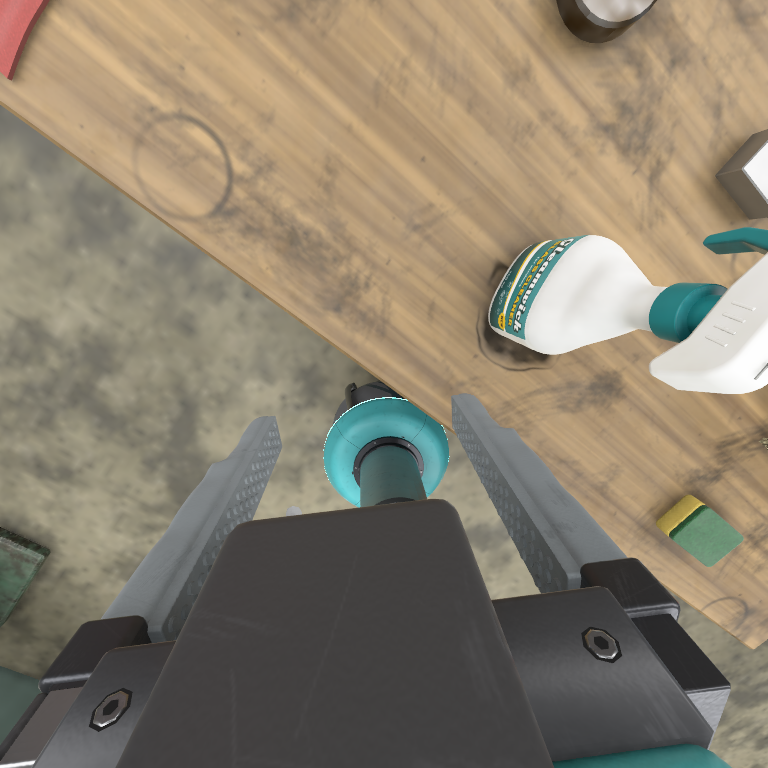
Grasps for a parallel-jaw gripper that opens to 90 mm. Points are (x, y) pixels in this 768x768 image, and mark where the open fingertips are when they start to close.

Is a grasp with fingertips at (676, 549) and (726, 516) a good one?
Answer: Yes

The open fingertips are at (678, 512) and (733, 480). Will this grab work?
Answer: No

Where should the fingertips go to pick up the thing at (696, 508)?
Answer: [[670, 546], [716, 506]]

